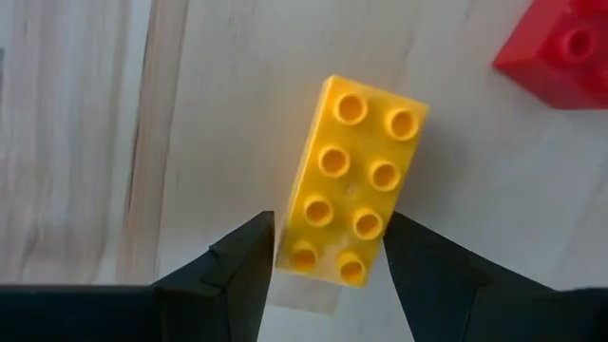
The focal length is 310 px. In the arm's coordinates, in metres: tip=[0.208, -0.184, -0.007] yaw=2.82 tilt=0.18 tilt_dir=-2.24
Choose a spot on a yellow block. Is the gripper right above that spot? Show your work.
Yellow block: pixel (364, 136)
Going straight down, the gripper lands at: (334, 227)
Error right in the image ≈ 0.006 m
Error up in the image ≈ 0.033 m
Image right, in the arm's axes = (cos(yaw), sin(yaw)) = (cos(2.82), sin(2.82)) = (-0.949, 0.316)
Image up, in the arm's axes = (-sin(yaw), cos(yaw)) = (-0.316, -0.949)
Move = error right × image right + error up × image up = 0.006 × (-0.949, 0.316) + 0.033 × (-0.316, -0.949) = (-0.016, -0.029) m
Goal = tip + move = (0.208, -0.184) + (-0.016, -0.029) = (0.192, -0.213) m
Length of the move = √((-0.016)² + (-0.029)²) = 0.033 m
Lined up (within 0.02 m)? 0.033 ≥ 0.02, so no
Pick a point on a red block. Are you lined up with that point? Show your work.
Red block: pixel (552, 57)
Going straight down, the gripper lands at: (334, 227)
Error right in the image ≈ 0.062 m
Error up in the image ≈ 0.055 m
Image right, in the arm's axes = (cos(yaw), sin(yaw)) = (cos(2.82), sin(2.82)) = (-0.949, 0.316)
Image up, in the arm's axes = (-sin(yaw), cos(yaw)) = (-0.316, -0.949)
Move = error right × image right + error up × image up = 0.062 × (-0.949, 0.316) + 0.055 × (-0.316, -0.949) = (-0.076, -0.033) m
Goal = tip + move = (0.208, -0.184) + (-0.076, -0.033) = (0.132, -0.217) m
Length of the move = √((-0.076)² + (-0.033)²) = 0.083 m
Lined up (within 0.02 m)? 0.083 ≥ 0.02, so no
